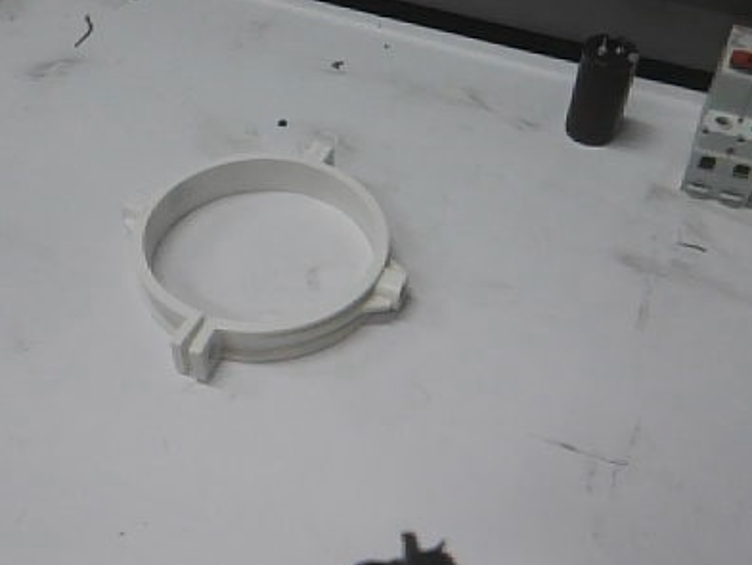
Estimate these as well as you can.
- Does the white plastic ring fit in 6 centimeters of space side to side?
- no
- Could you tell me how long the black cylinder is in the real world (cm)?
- It's about 5.6 centimeters long.
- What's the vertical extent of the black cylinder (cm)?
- It's 5.4 centimeters tall.
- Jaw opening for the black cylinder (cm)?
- About 2.8 centimeters.
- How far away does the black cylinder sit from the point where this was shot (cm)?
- About 49.6 centimeters.
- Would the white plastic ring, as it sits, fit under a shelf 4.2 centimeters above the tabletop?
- yes
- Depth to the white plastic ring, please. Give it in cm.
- It's 40.8 centimeters away.
